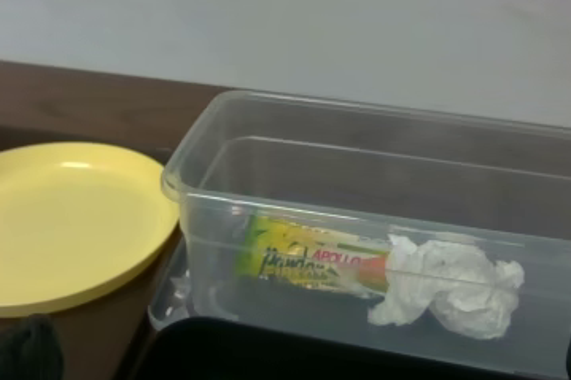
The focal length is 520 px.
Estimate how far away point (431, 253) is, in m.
0.253
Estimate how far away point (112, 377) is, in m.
0.268
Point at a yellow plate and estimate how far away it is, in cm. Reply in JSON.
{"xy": [38, 226], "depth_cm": 36.5}
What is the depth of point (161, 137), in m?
0.504
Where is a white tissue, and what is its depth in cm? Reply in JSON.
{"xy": [444, 277], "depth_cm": 25.9}
